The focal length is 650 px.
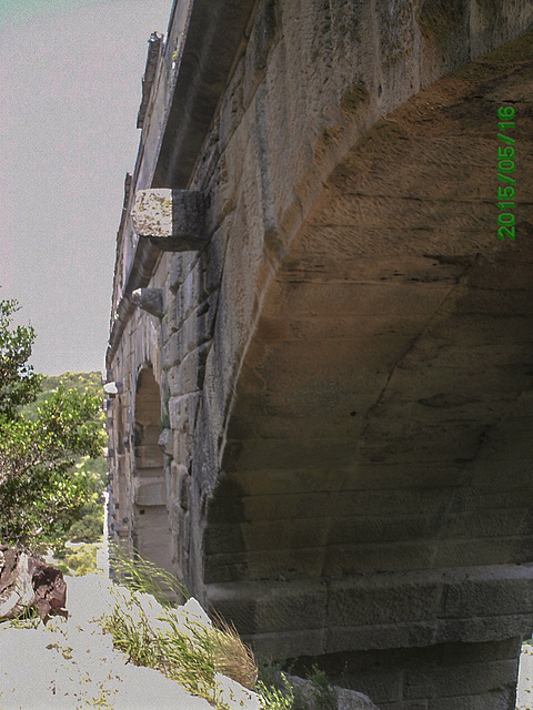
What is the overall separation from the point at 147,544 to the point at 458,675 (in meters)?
5.86

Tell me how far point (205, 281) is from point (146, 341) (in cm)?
325

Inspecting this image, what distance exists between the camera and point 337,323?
91.2 inches

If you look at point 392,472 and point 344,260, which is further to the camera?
point 392,472

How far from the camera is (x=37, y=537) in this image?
17.4 ft

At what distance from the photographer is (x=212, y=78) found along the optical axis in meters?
2.84

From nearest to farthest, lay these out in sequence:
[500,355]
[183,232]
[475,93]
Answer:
[475,93], [500,355], [183,232]

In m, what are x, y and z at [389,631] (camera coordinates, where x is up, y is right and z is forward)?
(-1.49, 0.66, 3.50)

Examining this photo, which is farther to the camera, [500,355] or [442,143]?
[500,355]

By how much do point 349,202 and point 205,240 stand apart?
1.60m

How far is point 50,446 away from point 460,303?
4.17m

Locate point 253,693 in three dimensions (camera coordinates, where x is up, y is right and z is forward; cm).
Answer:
(-126, -5, 241)

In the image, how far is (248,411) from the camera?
8.95 feet

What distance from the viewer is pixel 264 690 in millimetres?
2498

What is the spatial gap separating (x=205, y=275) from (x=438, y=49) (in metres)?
2.15

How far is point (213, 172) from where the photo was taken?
3096 mm

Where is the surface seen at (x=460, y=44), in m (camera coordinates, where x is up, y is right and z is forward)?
(0.52, 0.32, 1.09)

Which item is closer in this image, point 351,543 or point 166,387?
point 351,543

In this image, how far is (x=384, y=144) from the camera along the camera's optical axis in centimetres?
147

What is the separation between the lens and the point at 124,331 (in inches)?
397

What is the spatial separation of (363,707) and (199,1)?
2.90m

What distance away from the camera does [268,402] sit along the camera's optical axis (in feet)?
8.87

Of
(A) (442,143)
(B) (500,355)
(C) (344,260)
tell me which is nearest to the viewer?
(A) (442,143)
